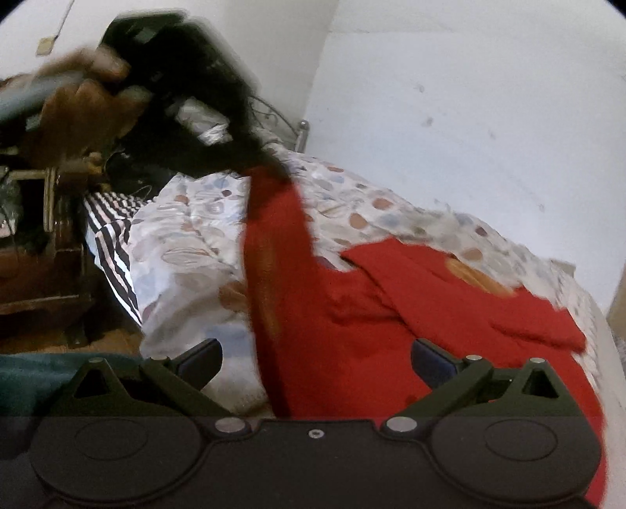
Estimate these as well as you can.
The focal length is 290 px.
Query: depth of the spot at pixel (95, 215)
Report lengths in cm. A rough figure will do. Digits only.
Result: 65
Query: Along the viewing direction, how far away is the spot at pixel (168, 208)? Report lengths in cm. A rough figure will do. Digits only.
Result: 69
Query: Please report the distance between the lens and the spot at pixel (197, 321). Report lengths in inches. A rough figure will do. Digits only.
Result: 11
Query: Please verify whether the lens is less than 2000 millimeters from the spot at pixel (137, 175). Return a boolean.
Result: True
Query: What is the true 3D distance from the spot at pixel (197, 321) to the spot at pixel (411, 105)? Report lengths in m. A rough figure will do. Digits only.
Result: 1.80
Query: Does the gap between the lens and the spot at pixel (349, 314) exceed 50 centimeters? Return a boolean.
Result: False
